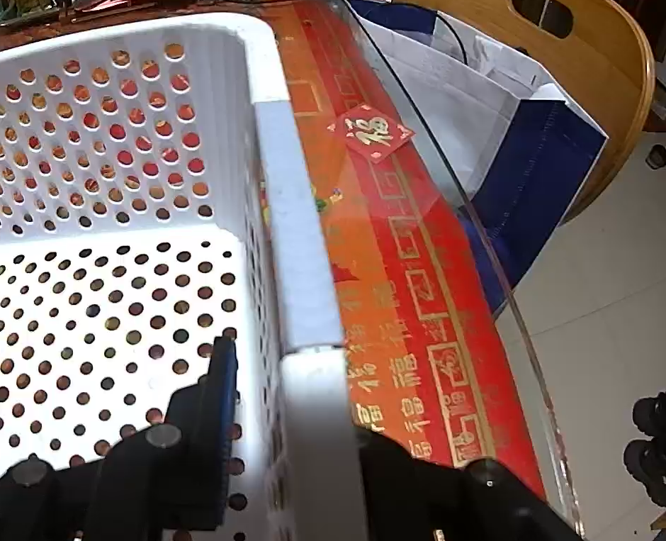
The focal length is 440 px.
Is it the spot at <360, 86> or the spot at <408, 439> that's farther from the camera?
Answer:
spot at <360, 86>
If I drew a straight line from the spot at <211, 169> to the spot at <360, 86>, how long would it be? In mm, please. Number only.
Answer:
201
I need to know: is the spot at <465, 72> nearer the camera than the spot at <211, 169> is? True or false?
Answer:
False
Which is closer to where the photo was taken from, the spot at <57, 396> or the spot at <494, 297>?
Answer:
spot at <57, 396>
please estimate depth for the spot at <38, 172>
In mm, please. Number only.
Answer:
184
